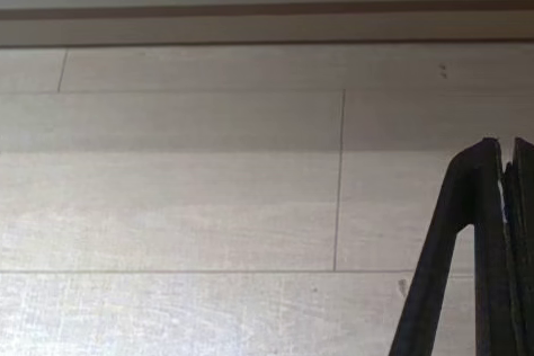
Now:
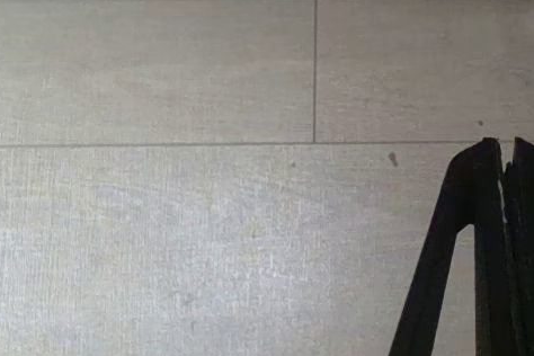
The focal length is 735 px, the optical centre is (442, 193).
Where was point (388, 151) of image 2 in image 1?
[398, 278]
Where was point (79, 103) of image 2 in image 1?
[133, 235]
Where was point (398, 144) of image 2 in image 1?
[407, 273]
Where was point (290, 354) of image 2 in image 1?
out of view
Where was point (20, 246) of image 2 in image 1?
out of view
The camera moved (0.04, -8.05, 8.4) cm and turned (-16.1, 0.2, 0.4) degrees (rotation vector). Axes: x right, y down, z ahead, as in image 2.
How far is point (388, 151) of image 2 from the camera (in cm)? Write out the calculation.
Match in image 1: (398, 278)
Lens distortion: small
With the camera's turn undone = (398, 278) rotated by (16.1, -0.2, -0.4) degrees = (395, 70)
Parallax in y = 70 − 151 = -81 px
Pixels from centre = 70 − 193 = -123 px
Depth = (focal length × move down − pixels from centre × move ahead) ÷ parallax = (735 × (-8.05) − (-123) × 8.4) ÷ (-81) = (-5916.75 − (-1033.2)) ÷ (-81) = -4883.55 ÷ (-81) = 60.3 cm
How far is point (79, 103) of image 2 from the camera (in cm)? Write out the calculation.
Match in image 1: (133, 235)
Lens distortion: small
With the camera's turn undone = (133, 235) rotated by (16.1, -0.2, -0.4) degrees = (122, 28)
Parallax in y = 28 − 103 = -75 px
Pixels from centre = 28 − 193 = -165 px
Depth = (focal length × move down − pixels from centre × move ahead) ÷ parallax = (735 × (-8.05) − (-165) × 8.4) ÷ (-75) = (-5916.75 − (-1386)) ÷ (-75) = -4530.75 ÷ (-75) = 60.4 cm
